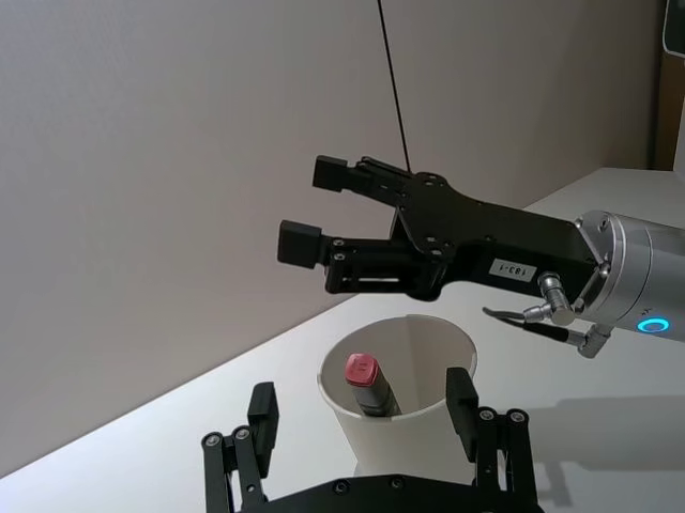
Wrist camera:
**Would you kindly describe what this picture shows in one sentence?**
A black gripper on a silver robot arm hovers above a white cup holding a red-capped marker on a white surface, with another black gripper's fingers at the bottom edge.

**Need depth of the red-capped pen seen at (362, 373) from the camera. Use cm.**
about 17.1 cm

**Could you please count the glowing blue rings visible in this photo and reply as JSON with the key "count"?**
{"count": 1}

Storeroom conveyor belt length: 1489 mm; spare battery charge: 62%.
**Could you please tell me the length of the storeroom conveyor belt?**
1489 mm

